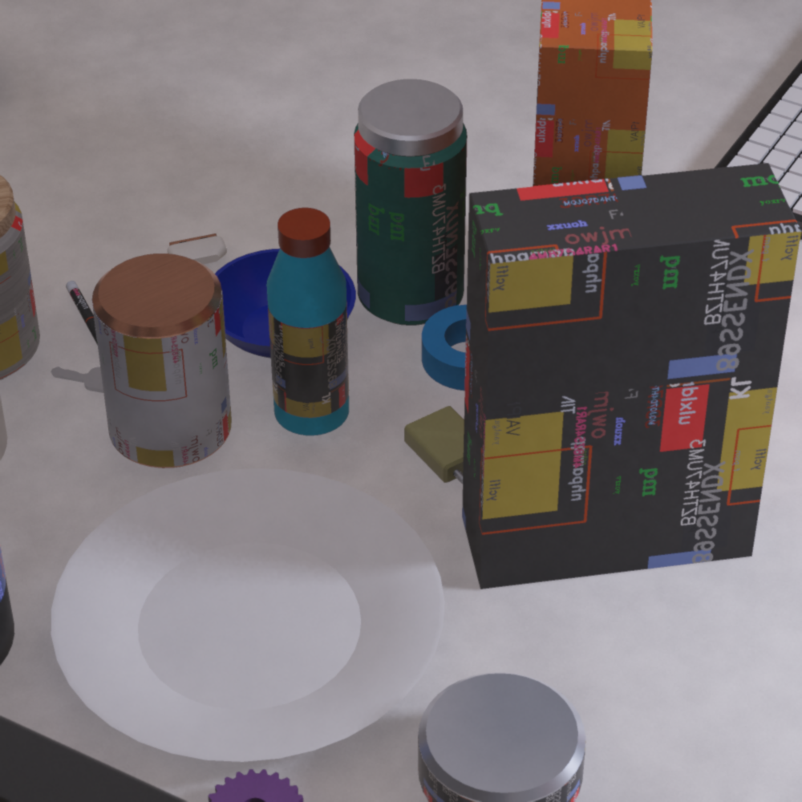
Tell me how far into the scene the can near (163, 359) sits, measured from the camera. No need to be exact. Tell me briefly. 1.2 metres from the camera.
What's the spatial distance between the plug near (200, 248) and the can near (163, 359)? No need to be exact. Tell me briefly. About 0.2 metres apart.
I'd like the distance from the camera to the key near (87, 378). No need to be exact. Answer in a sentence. It's about 1.4 metres away.
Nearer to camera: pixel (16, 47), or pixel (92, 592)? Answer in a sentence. Pixel (92, 592) sits closer.
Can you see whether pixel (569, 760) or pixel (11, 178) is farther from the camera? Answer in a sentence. My answer is pixel (11, 178).
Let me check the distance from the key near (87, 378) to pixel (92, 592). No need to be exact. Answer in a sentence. It's about 0.2 metres.
